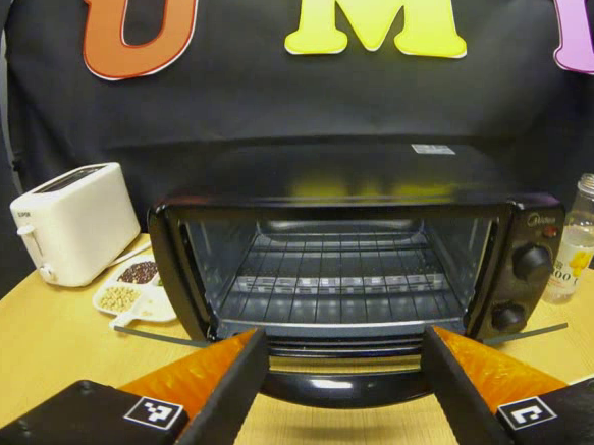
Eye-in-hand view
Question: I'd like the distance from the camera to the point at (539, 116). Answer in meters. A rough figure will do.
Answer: Depth: 0.45 meters.

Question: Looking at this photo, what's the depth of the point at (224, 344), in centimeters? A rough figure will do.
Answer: The point at (224, 344) sits about 13 centimeters away.

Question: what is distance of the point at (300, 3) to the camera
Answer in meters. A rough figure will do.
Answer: Estimated at 0.43 meters.

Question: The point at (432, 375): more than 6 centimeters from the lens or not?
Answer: yes

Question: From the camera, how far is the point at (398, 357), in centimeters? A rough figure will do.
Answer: The camera is 27 centimeters from the point at (398, 357).

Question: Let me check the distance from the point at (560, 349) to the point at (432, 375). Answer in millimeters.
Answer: Best guess: 251 millimeters.

